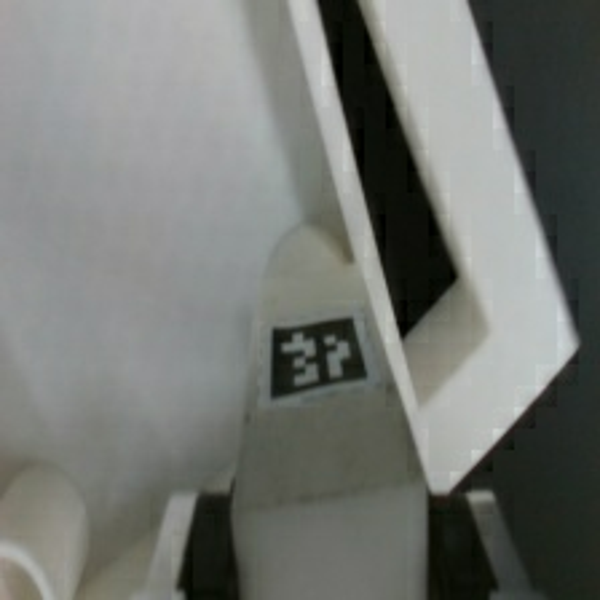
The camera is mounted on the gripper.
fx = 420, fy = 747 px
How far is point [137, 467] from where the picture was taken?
139 millimetres
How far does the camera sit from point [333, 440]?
71 millimetres
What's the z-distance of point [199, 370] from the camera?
133 millimetres
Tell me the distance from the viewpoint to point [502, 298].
125 millimetres
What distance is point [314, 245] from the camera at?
122 millimetres
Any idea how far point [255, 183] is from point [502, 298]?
75 millimetres
